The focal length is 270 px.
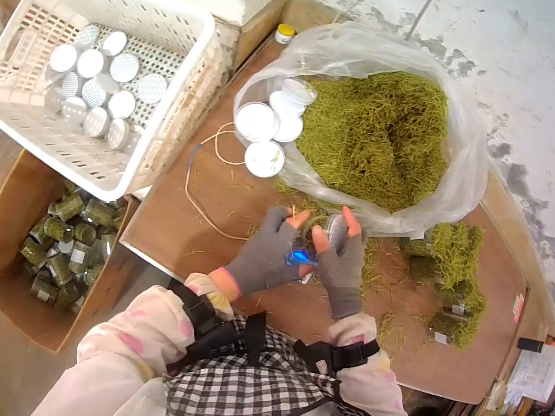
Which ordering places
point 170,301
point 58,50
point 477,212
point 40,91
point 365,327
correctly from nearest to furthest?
point 170,301 < point 365,327 < point 58,50 < point 40,91 < point 477,212

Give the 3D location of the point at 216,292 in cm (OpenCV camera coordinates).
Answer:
(-7.9, 11.4, 33.8)

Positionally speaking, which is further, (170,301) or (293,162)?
(293,162)

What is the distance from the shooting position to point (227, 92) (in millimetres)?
602

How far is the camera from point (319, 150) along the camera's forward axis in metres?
0.63

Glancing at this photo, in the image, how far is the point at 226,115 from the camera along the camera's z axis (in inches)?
22.56

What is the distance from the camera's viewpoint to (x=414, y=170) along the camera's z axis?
0.66 metres

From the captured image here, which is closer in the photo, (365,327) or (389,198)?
(365,327)

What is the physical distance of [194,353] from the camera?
329 millimetres

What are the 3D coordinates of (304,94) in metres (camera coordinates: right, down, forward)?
(0.068, -0.263, 0.581)

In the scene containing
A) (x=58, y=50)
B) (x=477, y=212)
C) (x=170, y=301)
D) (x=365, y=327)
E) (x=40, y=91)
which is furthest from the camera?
(x=477, y=212)

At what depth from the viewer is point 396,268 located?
0.67m

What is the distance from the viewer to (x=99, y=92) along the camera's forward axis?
1.832 ft

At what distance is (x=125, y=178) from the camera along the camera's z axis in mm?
371

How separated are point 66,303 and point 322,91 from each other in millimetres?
1236

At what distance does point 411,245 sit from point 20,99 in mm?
1161

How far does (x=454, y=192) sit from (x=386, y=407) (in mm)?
564

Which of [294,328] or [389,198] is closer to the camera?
[294,328]

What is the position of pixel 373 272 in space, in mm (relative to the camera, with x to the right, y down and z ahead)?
(250, 163, 643)

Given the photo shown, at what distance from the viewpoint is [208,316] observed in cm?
34.1

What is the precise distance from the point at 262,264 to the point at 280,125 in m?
0.33

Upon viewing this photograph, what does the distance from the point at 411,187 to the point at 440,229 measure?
16.8 centimetres

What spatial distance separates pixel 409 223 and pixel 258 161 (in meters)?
0.38
